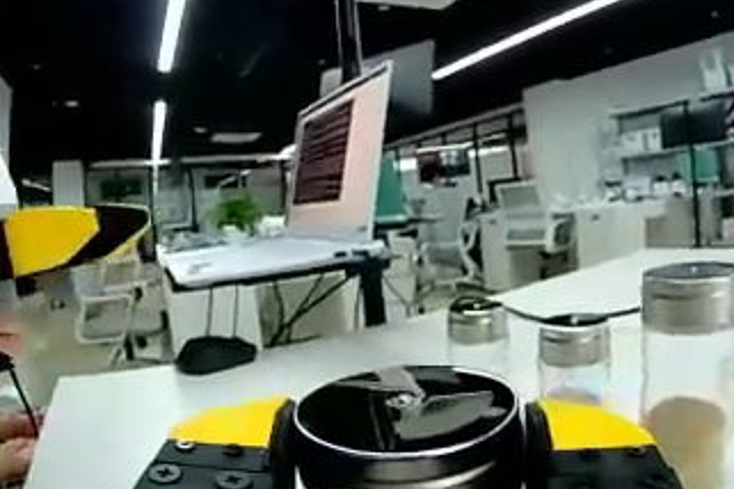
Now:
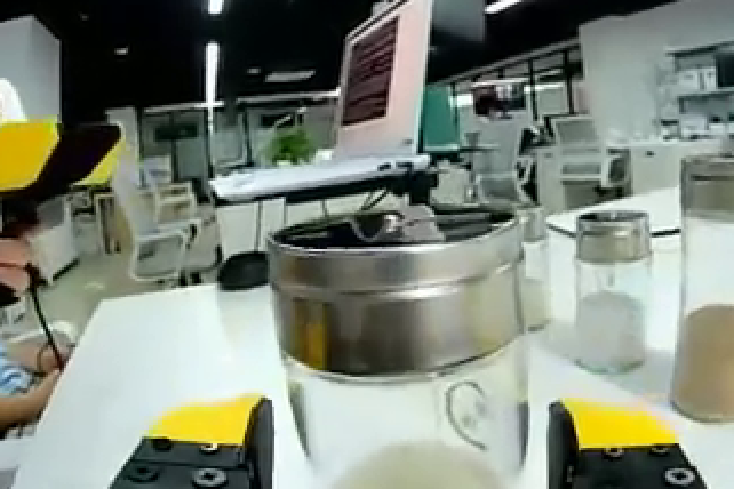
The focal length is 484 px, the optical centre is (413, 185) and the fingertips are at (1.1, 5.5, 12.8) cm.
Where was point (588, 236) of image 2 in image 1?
[552, 343]
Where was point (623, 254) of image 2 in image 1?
[584, 358]
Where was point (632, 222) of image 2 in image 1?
[592, 327]
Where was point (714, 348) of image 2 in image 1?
[674, 442]
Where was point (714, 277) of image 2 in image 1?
[673, 376]
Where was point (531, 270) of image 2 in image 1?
[494, 367]
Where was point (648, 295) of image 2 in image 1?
[608, 391]
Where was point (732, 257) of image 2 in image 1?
[691, 359]
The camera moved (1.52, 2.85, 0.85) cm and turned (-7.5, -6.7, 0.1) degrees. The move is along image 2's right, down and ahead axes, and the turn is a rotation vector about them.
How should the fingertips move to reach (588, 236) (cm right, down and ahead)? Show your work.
Match in image 1: (552, 343)
Lens distortion: too large to triangulate
Estimated depth ≈ 25.3 cm
Right of the camera ≈ 9.7 cm
Down from the camera ≈ 2.8 cm
From the fingertips = (right, down, depth) - fingertips = (9.7, 2.8, 25.3) - (1.1, 5.5, 12.8) = (8.6, -2.7, 12.5) cm
Is that point where the fingertips would close? no
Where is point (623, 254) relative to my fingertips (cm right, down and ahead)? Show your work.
Match in image 1: (584, 358)
Lens distortion: too large to triangulate
Estimated depth ≈ 24.2 cm
Right of the camera ≈ 11.4 cm
Down from the camera ≈ 3.8 cm
From the fingertips = (right, down, depth) - fingertips = (11.4, 3.8, 24.2) - (1.1, 5.5, 12.8) = (10.3, -1.7, 11.4) cm
Is that point where the fingertips would close? no
